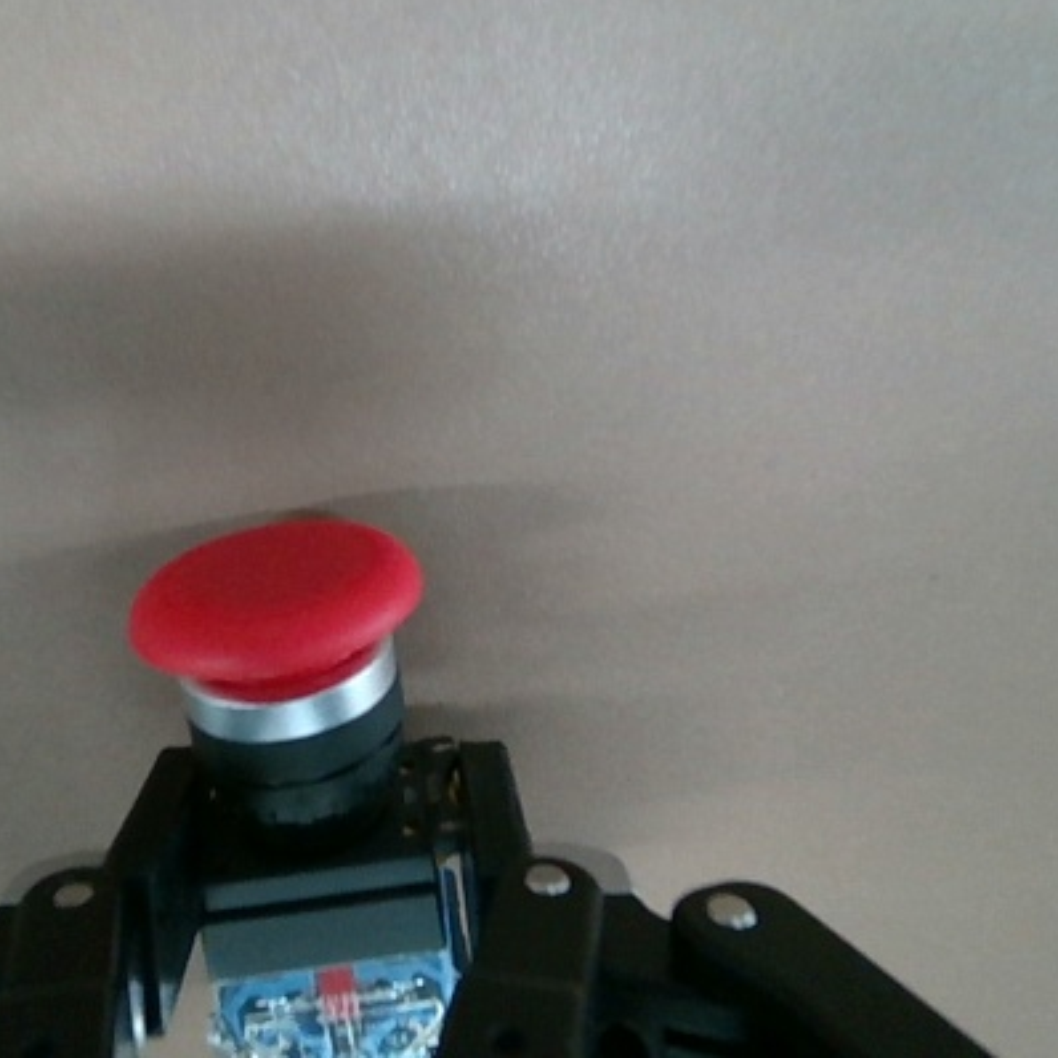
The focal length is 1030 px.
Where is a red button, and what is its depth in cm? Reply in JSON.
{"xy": [272, 612], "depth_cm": 14.1}
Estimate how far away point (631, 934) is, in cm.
11.4
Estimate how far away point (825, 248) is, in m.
0.164
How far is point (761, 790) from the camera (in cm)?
18.2
